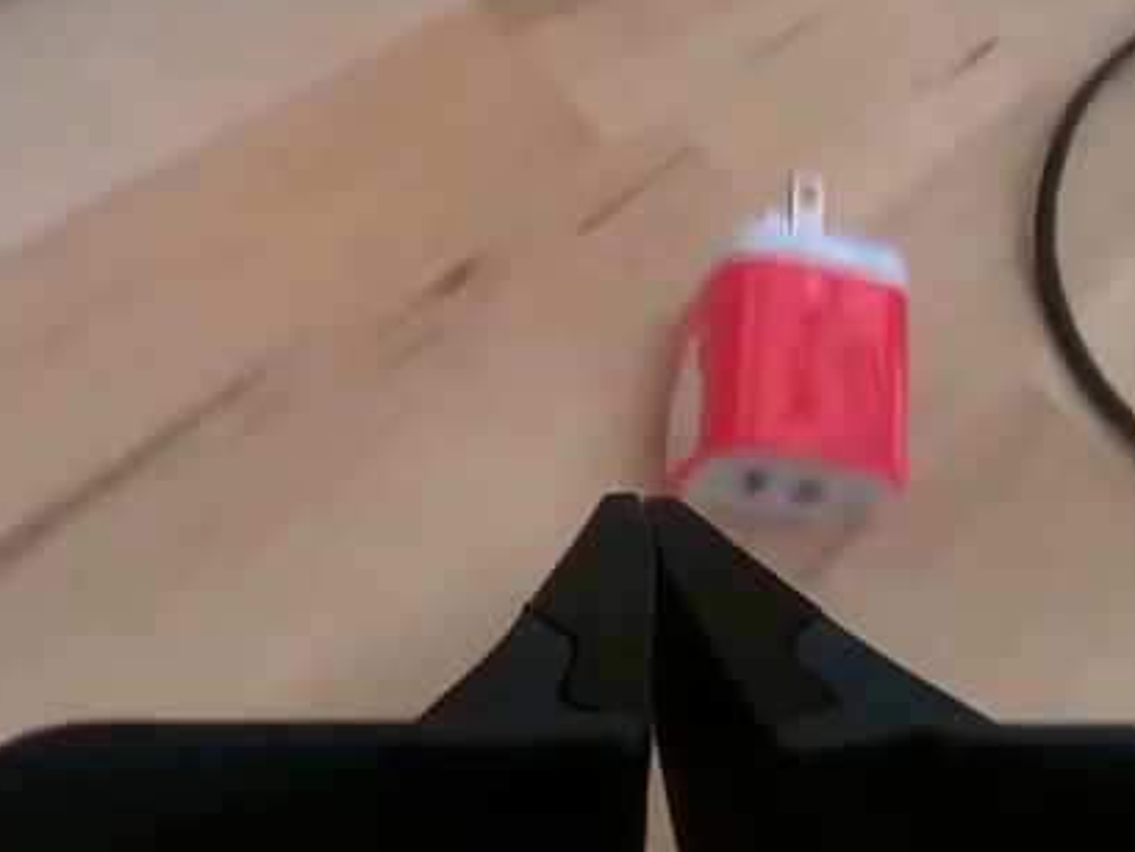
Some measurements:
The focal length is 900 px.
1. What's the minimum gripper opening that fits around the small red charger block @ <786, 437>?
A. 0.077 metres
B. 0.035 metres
B
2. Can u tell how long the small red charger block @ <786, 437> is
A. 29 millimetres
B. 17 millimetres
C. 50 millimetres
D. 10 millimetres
C
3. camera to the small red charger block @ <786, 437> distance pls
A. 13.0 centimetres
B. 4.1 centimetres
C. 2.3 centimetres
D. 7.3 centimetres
A
